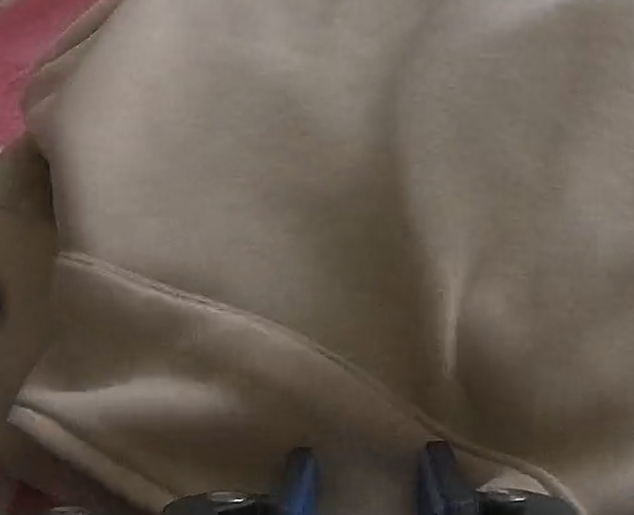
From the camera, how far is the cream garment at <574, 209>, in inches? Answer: The depth is 6.8 inches.
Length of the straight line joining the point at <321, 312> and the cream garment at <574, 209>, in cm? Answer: Best guess: 6.8 centimeters.
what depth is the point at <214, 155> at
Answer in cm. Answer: The depth is 22.0 centimeters.
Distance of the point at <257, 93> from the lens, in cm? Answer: Close to 23.6 centimeters.
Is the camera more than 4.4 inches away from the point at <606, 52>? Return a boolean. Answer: true
